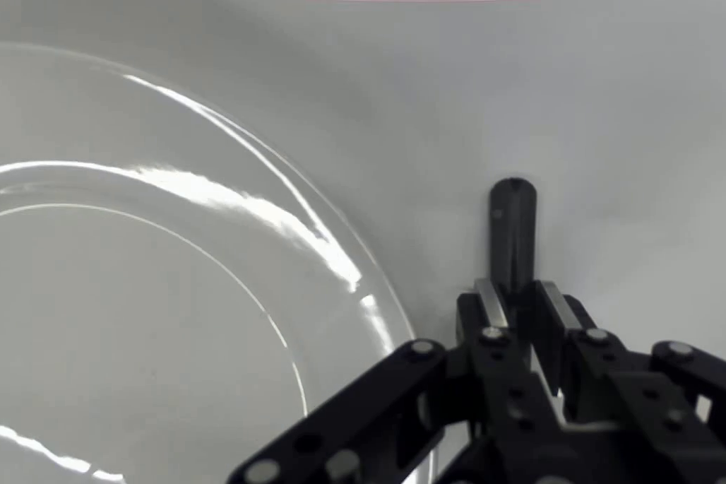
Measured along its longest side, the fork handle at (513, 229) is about 4 centimeters.
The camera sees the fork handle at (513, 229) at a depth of 16 centimeters.
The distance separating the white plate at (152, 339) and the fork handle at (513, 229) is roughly 14 centimeters.
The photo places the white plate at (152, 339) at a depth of 18 centimeters.
